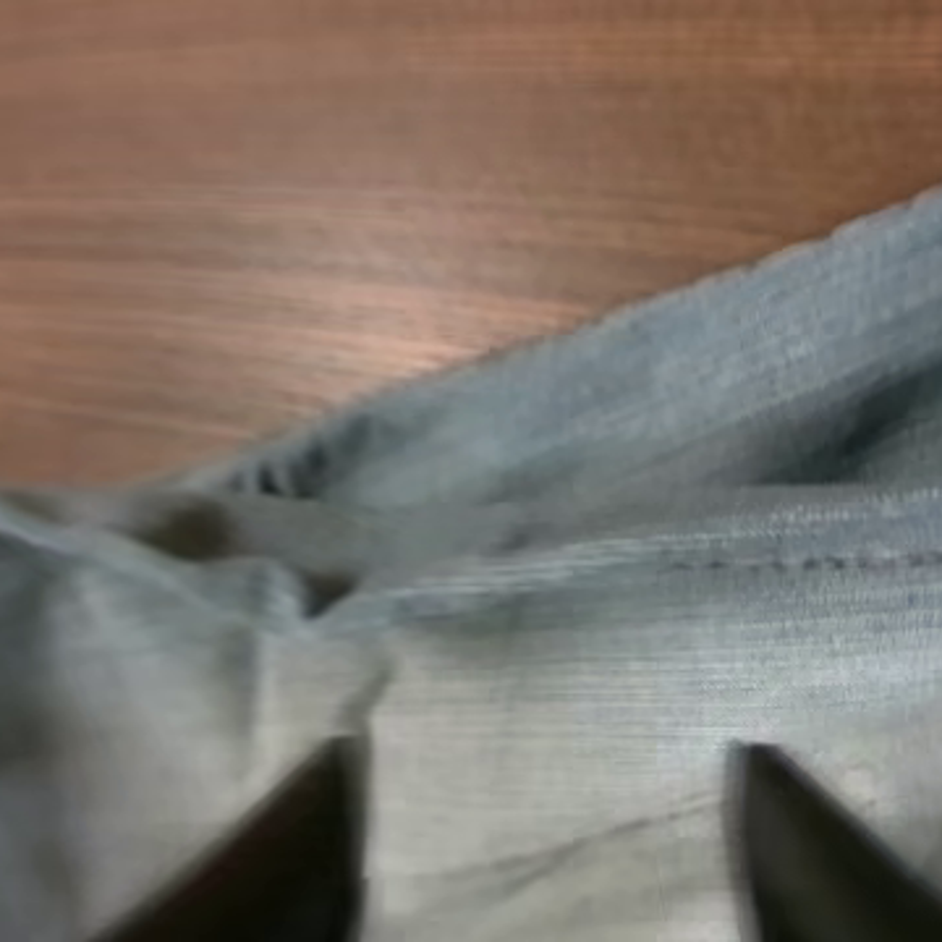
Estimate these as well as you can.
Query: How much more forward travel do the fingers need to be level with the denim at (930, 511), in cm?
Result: 6.3cm.
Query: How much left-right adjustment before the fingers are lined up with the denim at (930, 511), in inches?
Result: Right by 2.5in.
